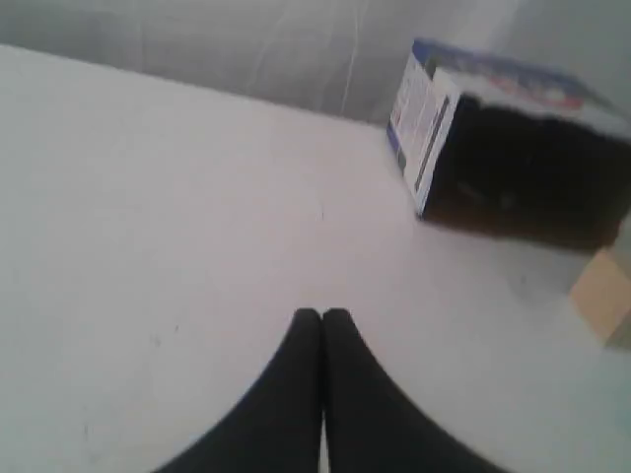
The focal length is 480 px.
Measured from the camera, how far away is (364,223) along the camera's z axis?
506 millimetres

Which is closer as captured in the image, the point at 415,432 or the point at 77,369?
the point at 415,432

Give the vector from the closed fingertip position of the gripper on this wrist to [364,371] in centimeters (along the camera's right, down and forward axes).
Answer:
(0.7, -0.4, -3.4)

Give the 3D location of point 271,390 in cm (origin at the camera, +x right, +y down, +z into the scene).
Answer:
(-0.7, 2.9, 8.0)

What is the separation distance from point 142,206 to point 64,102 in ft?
0.760

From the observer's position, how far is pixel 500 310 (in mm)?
436

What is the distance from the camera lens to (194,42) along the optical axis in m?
0.710

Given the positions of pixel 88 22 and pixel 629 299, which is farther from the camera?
pixel 88 22

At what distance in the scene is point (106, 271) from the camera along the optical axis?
1.165ft

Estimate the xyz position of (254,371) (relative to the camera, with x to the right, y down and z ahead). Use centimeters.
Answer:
(-3.8, 10.1, 31.4)

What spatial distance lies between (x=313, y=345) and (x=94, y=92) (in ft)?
2.044

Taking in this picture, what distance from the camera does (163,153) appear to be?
0.527 m

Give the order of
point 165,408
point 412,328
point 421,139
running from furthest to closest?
point 421,139
point 412,328
point 165,408

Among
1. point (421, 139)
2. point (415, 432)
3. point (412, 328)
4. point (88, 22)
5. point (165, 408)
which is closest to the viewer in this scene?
point (415, 432)

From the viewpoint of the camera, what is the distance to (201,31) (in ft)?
2.295

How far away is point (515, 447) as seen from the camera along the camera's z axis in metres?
0.318

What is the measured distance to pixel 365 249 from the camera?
1.520 ft

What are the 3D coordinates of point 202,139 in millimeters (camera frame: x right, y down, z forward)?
(-134, -90, 583)

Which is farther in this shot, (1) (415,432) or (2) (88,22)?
(2) (88,22)

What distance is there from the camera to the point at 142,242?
39.1 centimetres

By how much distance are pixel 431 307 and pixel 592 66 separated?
518 mm

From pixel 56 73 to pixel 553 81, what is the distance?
652mm

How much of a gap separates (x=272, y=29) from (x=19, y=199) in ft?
1.415

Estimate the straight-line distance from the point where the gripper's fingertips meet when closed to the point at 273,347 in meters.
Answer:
0.224

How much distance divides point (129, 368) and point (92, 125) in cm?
34.0

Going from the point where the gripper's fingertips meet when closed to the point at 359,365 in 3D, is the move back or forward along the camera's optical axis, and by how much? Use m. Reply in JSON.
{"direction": "back", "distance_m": 0.032}

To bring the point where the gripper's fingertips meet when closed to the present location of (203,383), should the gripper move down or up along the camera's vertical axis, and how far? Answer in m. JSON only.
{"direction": "down", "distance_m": 0.071}
